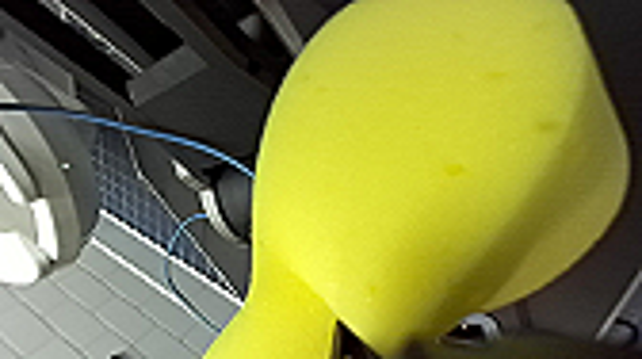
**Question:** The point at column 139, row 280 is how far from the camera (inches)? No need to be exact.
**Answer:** 38

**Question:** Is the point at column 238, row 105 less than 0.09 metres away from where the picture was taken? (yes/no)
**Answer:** No

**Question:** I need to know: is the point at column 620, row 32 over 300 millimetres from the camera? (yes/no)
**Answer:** No

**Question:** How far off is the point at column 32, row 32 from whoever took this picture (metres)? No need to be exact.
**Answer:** 0.18

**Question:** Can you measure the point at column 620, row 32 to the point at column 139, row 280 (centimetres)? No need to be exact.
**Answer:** 110

